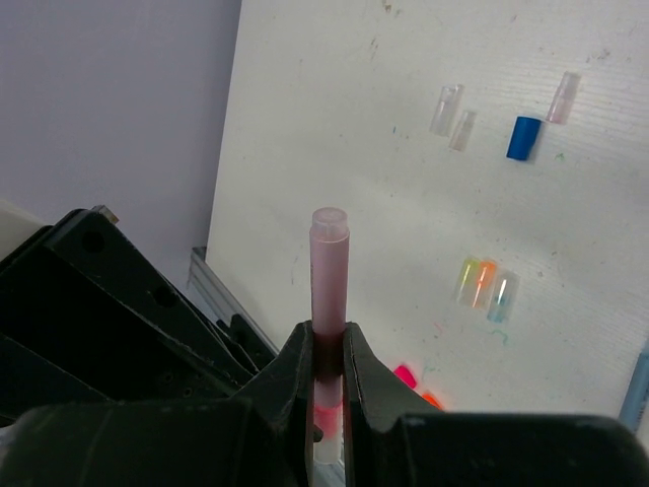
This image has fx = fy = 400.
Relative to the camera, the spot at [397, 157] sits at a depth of 39 cm.
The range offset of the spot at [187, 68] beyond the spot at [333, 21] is 18 cm.
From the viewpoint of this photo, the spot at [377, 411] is 7 cm away.
